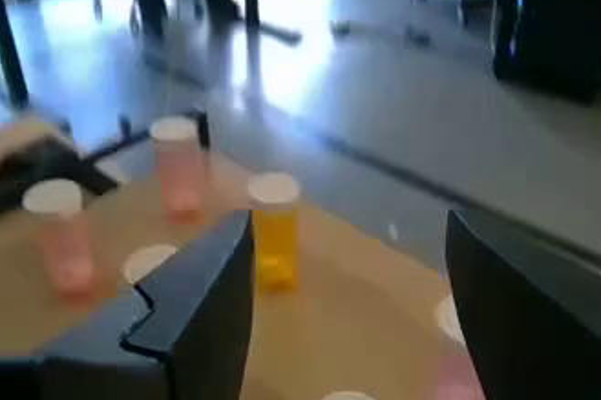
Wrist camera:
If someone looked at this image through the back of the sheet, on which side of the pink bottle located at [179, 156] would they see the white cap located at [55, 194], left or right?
right

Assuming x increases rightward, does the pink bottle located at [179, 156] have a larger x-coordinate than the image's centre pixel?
no

